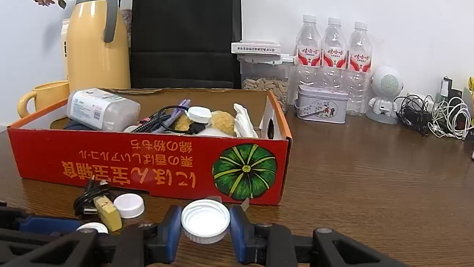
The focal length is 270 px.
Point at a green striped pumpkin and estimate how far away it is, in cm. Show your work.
Pixel: (244, 170)
Edges: (213, 177), (277, 165)
Apparent span = √((277 - 213)² + (177 - 165)²) = 65 px
Actual span ≈ 6.0 cm
Distance from the camera = focal length · actual span / apparent span = 270 · 6.0 / 65 = 24.9 cm
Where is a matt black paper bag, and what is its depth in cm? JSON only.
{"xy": [185, 13], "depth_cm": 55.4}
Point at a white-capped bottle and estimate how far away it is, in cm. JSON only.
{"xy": [334, 47], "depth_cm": 54.7}
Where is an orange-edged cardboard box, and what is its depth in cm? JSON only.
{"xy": [187, 167], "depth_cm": 25.5}
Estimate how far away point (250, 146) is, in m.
0.24
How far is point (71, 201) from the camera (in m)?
0.26
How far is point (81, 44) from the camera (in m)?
0.48
